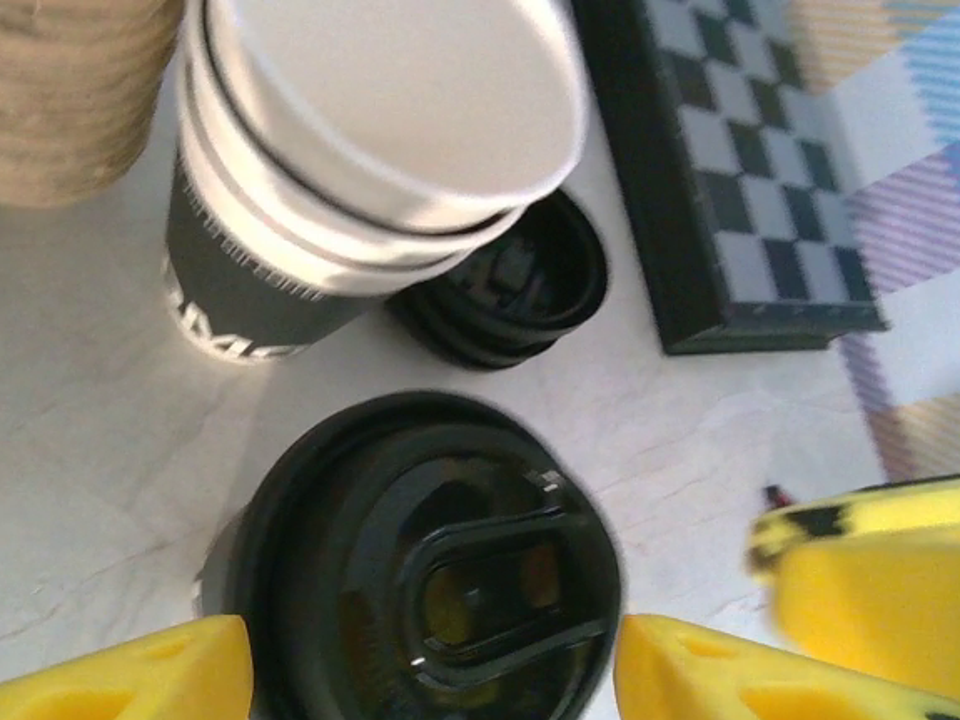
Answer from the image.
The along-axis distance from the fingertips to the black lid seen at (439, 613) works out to 0.030 m.
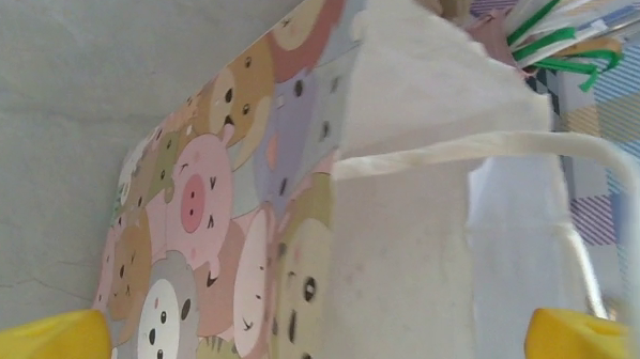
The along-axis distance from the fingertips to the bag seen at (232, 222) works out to 0.061 m.
